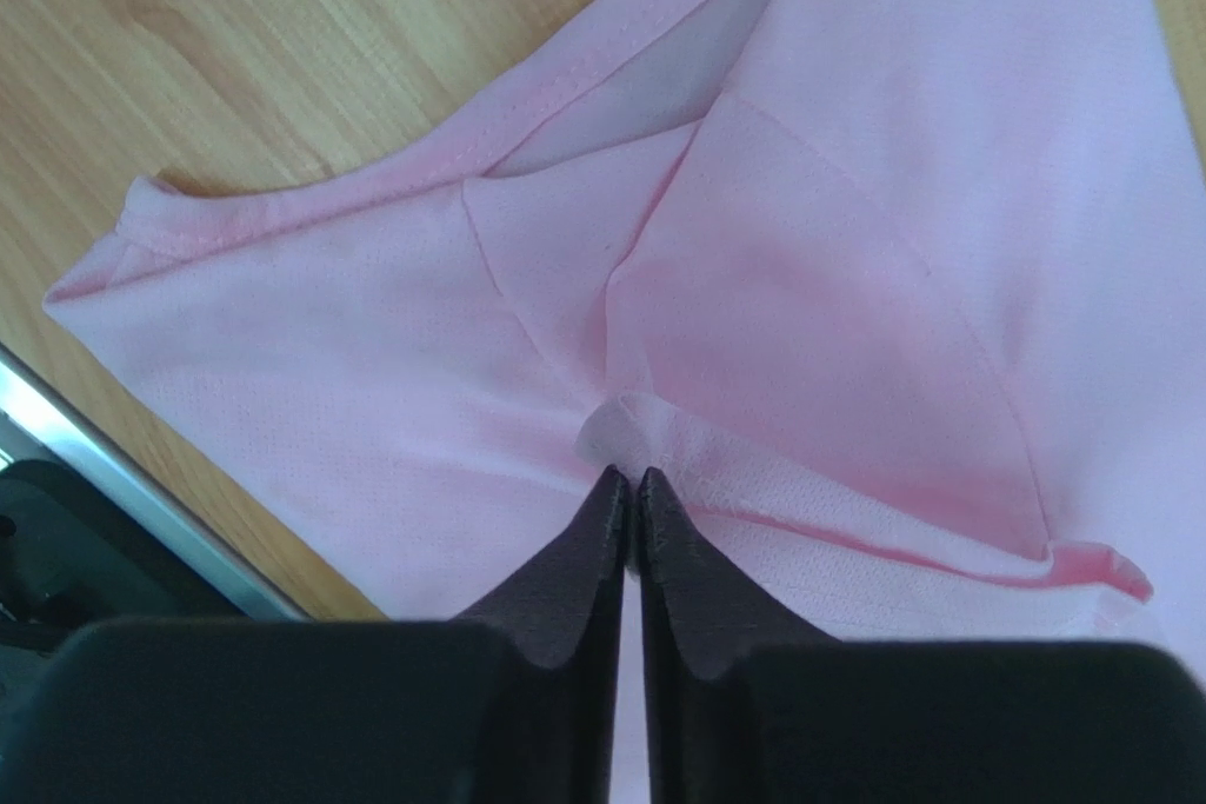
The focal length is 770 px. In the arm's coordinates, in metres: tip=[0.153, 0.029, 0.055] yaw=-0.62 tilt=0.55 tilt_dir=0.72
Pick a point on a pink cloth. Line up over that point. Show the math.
Pink cloth: pixel (795, 253)
Spot straight below the gripper: (621, 448)
Offset right in the picture ≈ 0.044 m
Offset up in the picture ≈ 0.038 m
Picture right, in the arm's axes = (cos(yaw), sin(yaw)) = (cos(-0.62), sin(-0.62)) = (0.814, -0.581)
Picture up, in the arm's axes = (-sin(yaw), cos(yaw)) = (0.581, 0.814)
Move = offset right · picture right + offset up · picture up = 0.044 · (0.814, -0.581) + 0.038 · (0.581, 0.814) = (0.058, 0.005) m
New position = tip + move = (0.153, 0.029) + (0.058, 0.005) = (0.211, 0.034) m
Length of the move = √(0.058² + 0.005²) = 0.058 m
Lined up already (within 0.02 m)? 0.058 ≥ 0.02, so no
